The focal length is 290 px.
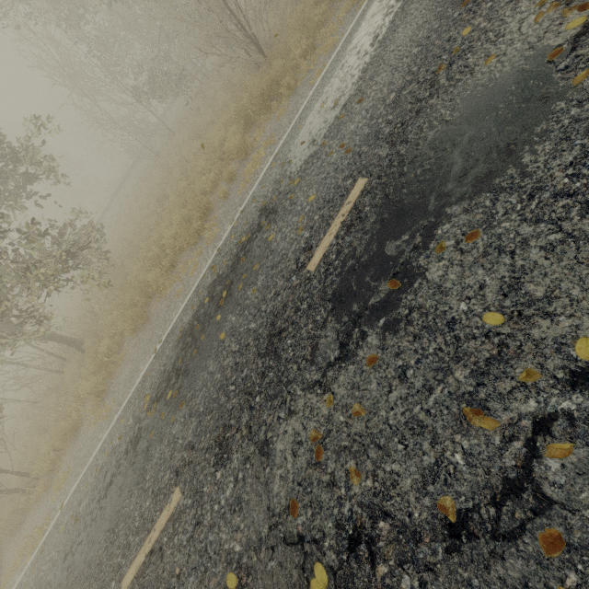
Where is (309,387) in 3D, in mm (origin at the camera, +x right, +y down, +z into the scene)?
(168, 1031, 3252)

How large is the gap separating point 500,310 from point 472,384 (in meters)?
0.63

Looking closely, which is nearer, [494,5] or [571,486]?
[571,486]

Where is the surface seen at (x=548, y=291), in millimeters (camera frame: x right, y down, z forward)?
(1887, -24, 2191)

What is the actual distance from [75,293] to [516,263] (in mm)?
24521

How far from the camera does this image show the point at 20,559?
7.44 metres

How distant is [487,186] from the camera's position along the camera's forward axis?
9.32 feet

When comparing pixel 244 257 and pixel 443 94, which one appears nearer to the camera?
pixel 443 94

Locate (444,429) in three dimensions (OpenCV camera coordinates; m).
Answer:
(1.16, 1.04, 2.26)

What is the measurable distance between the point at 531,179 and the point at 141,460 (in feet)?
21.6

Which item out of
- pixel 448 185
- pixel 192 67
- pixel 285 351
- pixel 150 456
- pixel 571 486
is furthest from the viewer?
pixel 192 67

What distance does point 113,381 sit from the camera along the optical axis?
8.52 metres

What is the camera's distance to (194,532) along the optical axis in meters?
3.50

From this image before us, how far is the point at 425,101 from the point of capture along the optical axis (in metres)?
3.94

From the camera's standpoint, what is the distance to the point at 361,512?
94.8 inches

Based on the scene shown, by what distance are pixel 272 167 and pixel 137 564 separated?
725 centimetres

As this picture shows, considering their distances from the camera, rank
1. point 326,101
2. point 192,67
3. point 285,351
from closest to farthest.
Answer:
point 285,351 < point 326,101 < point 192,67

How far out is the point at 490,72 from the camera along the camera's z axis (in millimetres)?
3400

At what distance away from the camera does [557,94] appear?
2760 millimetres

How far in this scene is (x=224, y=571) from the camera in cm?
301

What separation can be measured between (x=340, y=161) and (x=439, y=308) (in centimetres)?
312

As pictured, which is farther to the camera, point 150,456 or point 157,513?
point 150,456

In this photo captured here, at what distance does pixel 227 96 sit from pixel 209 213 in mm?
7845
